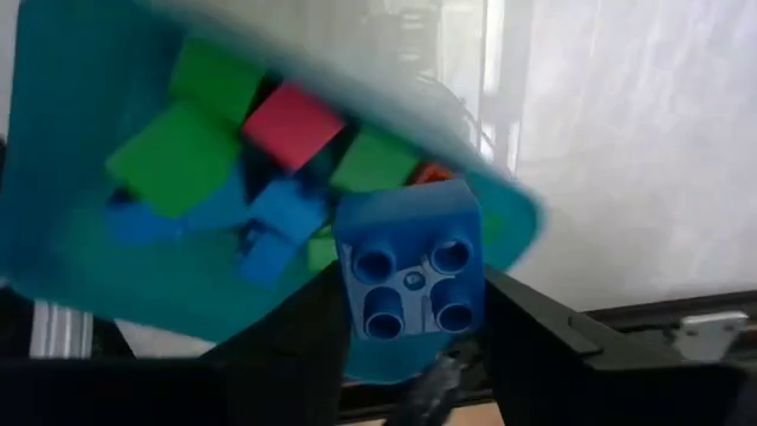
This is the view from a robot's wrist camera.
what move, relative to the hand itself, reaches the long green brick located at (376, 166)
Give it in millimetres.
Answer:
Left by 12 mm; up by 15 mm; forward by 77 mm.
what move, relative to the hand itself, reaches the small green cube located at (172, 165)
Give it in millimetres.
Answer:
Left by 86 mm; up by 24 mm; forward by 41 mm.
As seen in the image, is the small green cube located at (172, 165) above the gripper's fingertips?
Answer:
Yes.
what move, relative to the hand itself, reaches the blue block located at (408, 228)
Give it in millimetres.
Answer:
Left by 4 mm; up by 24 mm; back by 20 mm.
